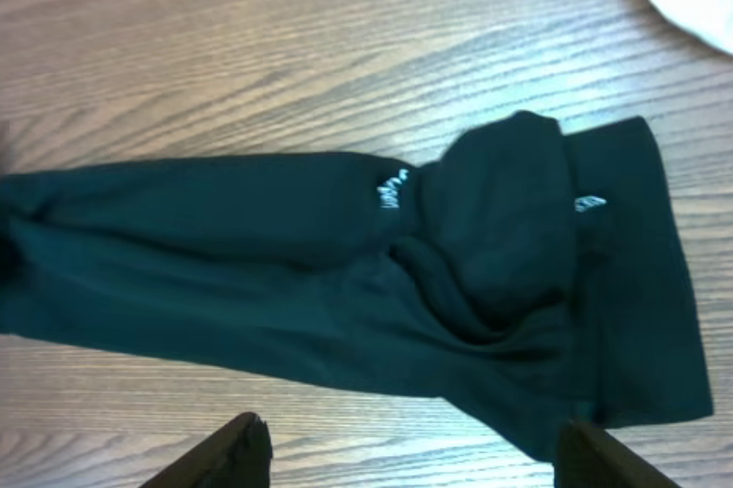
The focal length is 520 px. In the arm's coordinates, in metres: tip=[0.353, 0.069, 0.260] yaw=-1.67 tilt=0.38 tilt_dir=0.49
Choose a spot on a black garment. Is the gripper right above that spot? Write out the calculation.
Black garment: pixel (469, 279)
Where the gripper would land: (492, 267)
Offset right in the image ≈ -0.015 m
Offset up in the image ≈ -0.010 m
Image right, in the arm's axes = (cos(yaw), sin(yaw)) = (cos(-1.67), sin(-1.67)) = (-0.099, -0.995)
Image up, in the arm's axes = (-sin(yaw), cos(yaw)) = (0.995, -0.099)
Move = offset right * image right + offset up * image up = -0.015 * (-0.099, -0.995) + (-0.010) * (0.995, -0.099) = (-0.008, 0.016) m
Goal = tip + move = (0.353, 0.069) + (-0.008, 0.016) = (0.345, 0.085) m
Length of the move = sqrt((-0.008)^2 + 0.016^2) = 0.018 m
Lined up (within 0.02 m)? 0.018 < 0.02, so yes
